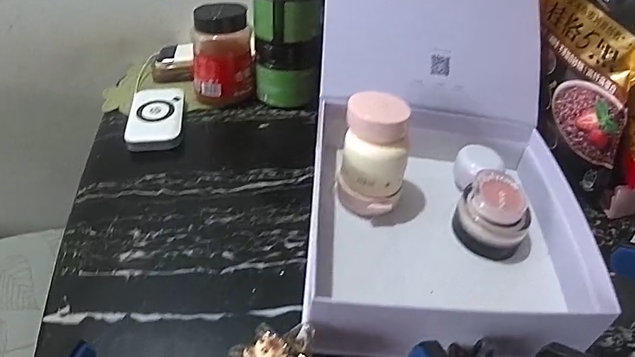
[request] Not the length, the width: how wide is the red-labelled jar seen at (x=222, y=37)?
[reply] roughly 6.2 cm
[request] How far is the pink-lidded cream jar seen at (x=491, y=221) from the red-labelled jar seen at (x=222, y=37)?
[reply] Close to 31.9 cm.
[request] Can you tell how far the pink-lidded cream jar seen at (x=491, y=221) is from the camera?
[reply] Somewhere near 31.2 cm.
